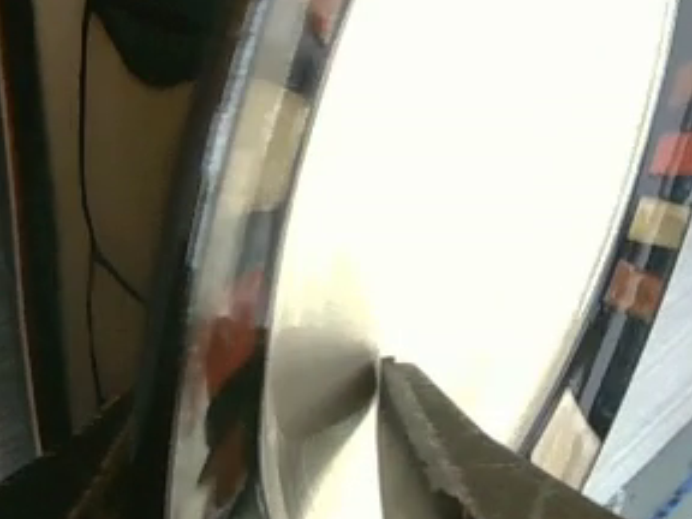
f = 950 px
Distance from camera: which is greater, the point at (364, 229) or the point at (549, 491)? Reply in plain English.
Out of the point at (364, 229) and the point at (549, 491), the one further from the camera is the point at (364, 229).
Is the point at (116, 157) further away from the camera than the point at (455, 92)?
No.
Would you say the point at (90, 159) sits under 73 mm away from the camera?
No.
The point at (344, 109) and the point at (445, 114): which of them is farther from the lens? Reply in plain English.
Comparing the point at (445, 114) and the point at (344, 109), the more distant object is the point at (445, 114).
